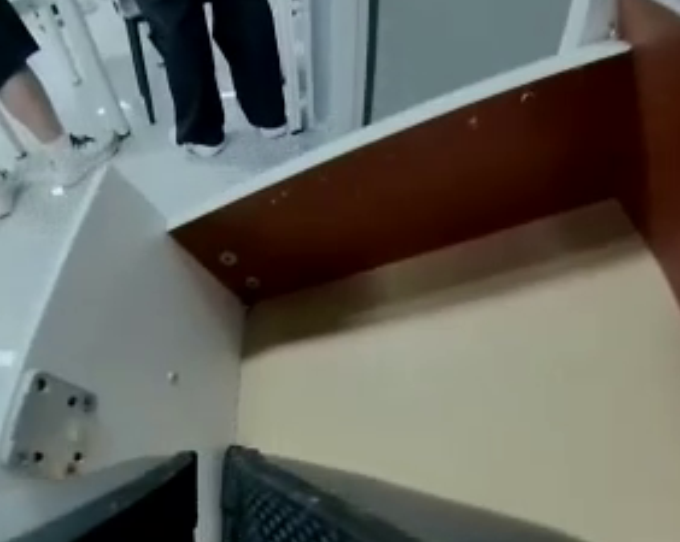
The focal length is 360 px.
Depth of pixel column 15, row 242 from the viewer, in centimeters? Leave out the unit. 80.0
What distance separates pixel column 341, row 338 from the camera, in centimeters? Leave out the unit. 24.0
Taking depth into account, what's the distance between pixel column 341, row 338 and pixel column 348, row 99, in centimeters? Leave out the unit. 43.9
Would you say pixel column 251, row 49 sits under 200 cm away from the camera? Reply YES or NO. YES
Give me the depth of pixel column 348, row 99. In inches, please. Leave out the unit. 21.7
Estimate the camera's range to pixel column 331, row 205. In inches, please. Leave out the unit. 8.2
